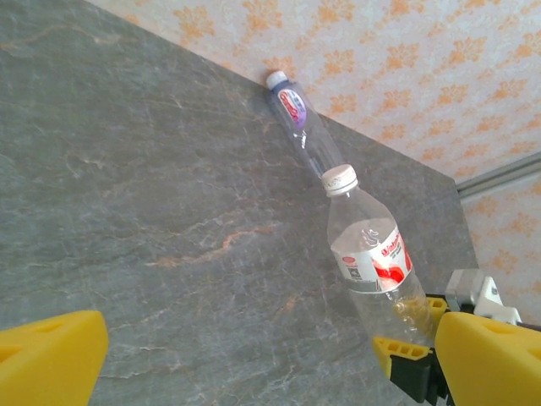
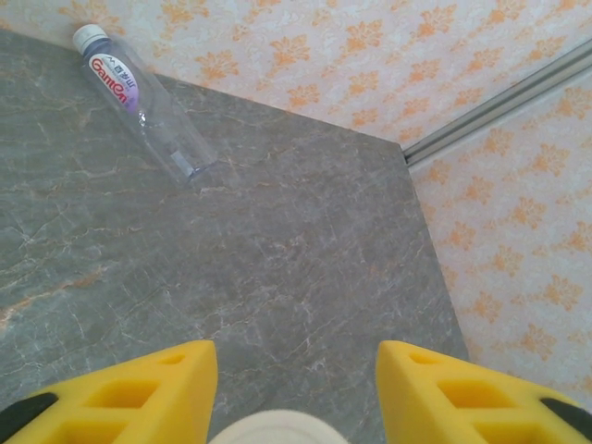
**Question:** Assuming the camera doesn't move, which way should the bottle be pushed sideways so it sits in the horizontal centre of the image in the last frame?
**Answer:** right

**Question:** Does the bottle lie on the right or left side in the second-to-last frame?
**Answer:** right

